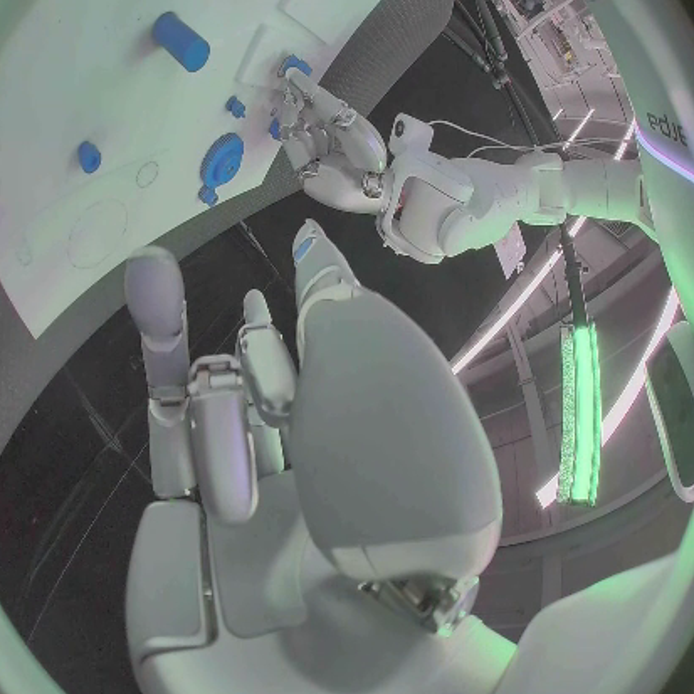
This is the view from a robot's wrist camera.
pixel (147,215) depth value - 0.163 m
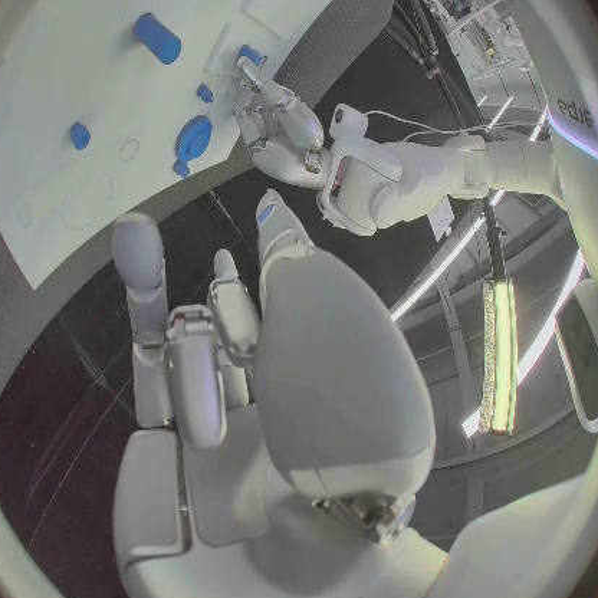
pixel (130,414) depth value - 0.500 m
